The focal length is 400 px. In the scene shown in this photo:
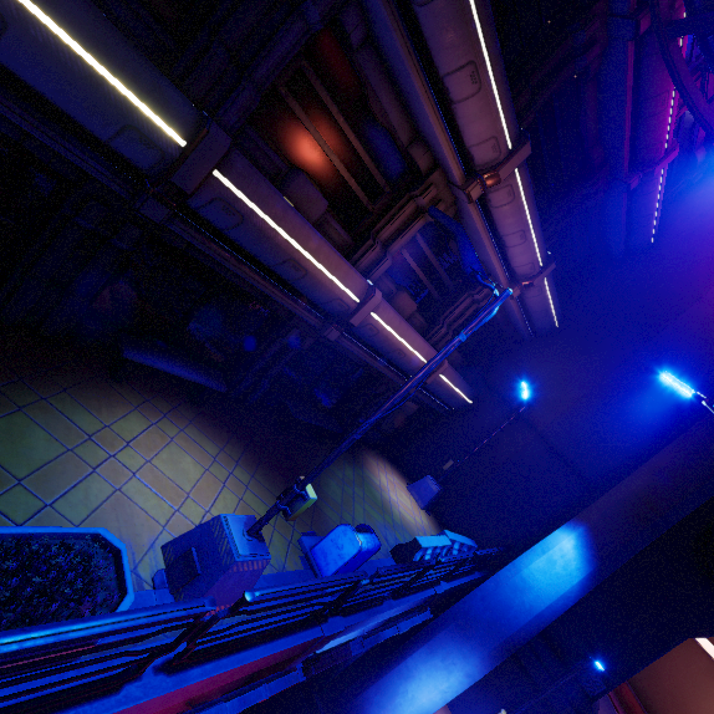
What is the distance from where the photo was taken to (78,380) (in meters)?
6.76

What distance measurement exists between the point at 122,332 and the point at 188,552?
171 inches

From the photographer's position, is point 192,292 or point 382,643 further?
point 382,643

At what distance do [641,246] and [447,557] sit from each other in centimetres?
1437

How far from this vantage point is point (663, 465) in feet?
38.9

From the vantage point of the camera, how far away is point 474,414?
17.3m

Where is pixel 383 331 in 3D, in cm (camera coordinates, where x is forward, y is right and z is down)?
(1072, 70, -69)

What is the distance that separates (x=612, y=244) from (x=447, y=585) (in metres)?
13.9

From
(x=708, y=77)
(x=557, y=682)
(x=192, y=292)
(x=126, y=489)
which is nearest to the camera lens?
(x=126, y=489)

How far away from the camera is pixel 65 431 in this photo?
5799 mm

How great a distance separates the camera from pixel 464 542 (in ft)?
44.9

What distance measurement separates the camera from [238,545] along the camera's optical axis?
529cm

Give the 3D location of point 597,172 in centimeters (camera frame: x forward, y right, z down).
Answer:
(1250, 741, -572)

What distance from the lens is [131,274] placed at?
7.55 meters

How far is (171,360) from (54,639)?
6.04 meters

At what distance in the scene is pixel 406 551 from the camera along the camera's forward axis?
1077 centimetres

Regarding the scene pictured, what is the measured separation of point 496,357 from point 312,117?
13.2 meters

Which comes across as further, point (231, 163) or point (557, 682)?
point (557, 682)

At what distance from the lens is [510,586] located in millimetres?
10781

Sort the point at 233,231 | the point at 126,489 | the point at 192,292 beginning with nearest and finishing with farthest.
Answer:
the point at 126,489, the point at 233,231, the point at 192,292

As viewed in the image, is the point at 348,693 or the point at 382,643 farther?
the point at 382,643

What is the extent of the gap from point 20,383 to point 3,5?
463 cm

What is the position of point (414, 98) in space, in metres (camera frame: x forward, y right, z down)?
(7.48, 1.07, -4.86)
